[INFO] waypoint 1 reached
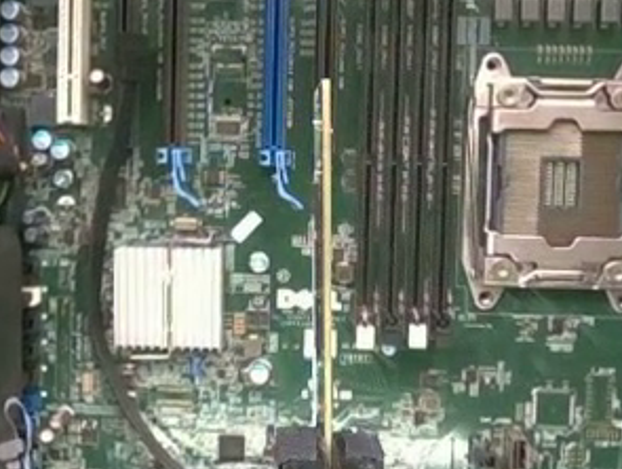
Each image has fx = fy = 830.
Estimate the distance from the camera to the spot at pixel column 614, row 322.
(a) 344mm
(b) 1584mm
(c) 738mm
a
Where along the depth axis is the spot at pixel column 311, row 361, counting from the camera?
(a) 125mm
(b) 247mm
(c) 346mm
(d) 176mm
c
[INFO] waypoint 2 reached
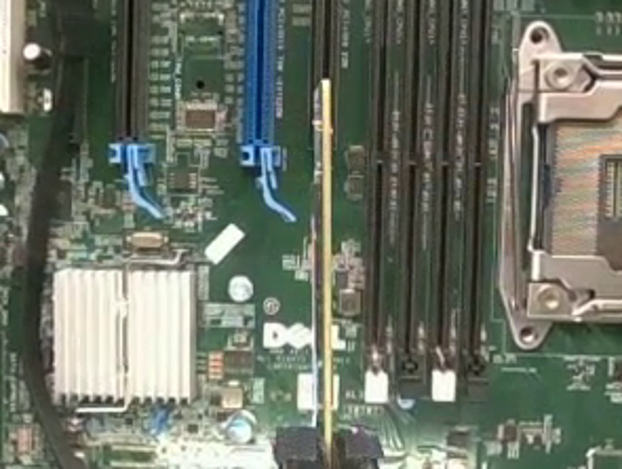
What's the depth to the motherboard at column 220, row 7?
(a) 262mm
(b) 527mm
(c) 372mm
a
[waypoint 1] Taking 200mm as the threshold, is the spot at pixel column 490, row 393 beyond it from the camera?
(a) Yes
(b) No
a
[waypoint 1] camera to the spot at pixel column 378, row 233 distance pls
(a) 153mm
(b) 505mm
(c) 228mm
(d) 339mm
d
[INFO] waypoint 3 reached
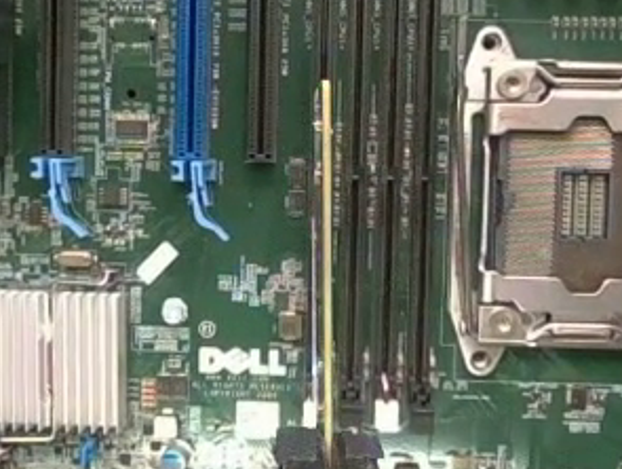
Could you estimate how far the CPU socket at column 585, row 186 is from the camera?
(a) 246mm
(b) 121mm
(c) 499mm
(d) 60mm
a
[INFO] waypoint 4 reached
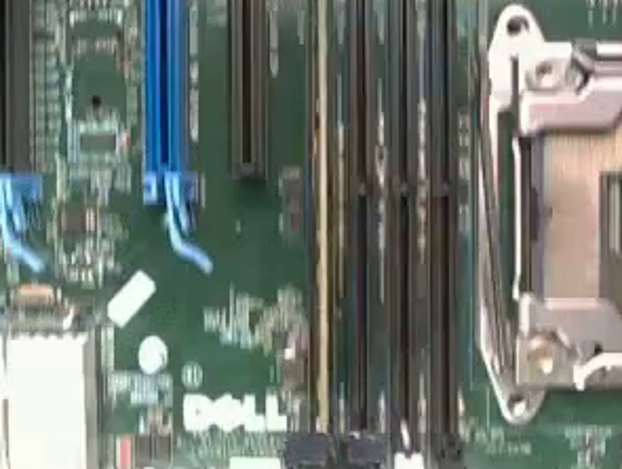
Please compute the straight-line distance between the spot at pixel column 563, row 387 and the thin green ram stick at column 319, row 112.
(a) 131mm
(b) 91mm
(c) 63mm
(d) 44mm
b
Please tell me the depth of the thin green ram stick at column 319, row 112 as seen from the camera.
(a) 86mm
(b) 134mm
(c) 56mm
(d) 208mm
d
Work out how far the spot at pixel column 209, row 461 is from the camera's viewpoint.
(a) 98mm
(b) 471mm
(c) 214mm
c
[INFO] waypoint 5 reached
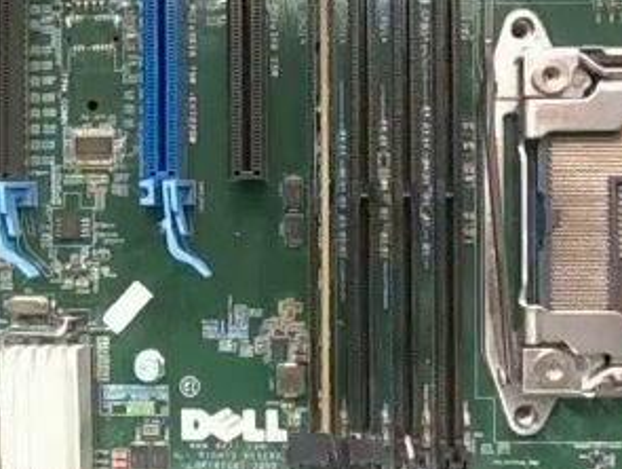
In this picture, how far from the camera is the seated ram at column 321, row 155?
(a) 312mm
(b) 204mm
b
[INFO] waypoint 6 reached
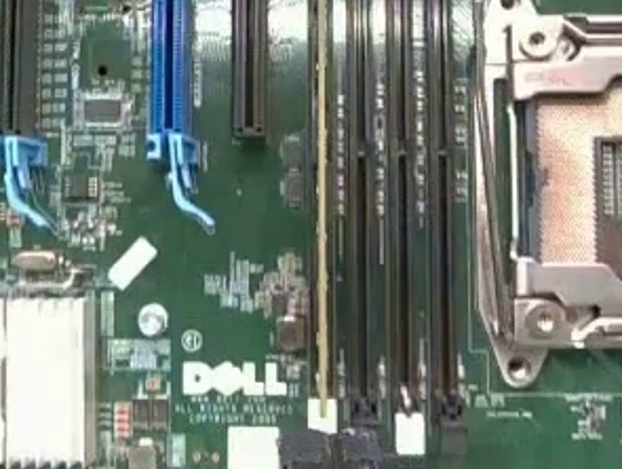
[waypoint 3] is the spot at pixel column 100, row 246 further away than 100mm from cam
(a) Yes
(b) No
a
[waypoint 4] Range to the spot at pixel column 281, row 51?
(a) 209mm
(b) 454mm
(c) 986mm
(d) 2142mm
a
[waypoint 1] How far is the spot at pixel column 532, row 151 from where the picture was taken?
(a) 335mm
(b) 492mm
a
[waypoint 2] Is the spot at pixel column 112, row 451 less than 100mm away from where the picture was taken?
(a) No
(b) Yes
a
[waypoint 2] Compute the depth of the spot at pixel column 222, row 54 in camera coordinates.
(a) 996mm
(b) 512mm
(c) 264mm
c
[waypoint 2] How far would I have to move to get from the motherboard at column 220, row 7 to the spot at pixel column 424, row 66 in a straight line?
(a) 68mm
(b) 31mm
a
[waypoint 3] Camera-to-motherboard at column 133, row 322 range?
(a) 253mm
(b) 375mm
a
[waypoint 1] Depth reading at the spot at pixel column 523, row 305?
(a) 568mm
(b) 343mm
b
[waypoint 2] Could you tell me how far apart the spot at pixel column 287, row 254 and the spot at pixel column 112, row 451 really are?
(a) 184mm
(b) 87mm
b
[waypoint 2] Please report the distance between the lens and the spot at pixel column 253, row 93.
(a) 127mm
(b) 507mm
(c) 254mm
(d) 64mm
c
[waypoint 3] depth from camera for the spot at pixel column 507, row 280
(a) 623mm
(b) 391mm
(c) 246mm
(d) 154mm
c
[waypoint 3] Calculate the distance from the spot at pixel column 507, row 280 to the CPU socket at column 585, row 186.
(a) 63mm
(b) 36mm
b
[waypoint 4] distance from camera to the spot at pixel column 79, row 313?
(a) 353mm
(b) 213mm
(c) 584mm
b
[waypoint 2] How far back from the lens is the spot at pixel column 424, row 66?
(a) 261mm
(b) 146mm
a
